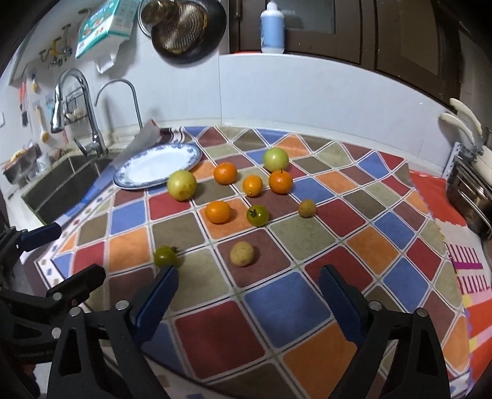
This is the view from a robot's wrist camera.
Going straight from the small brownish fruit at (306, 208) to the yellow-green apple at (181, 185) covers 188 millimeters.
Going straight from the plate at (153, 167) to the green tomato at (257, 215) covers 300 millimeters.
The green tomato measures 30 millimeters across.
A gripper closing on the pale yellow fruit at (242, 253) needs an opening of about 29 millimeters.
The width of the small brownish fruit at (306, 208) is 28 millimeters.
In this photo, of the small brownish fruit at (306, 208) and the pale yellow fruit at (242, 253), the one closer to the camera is the pale yellow fruit.
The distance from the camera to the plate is 398 millimeters.
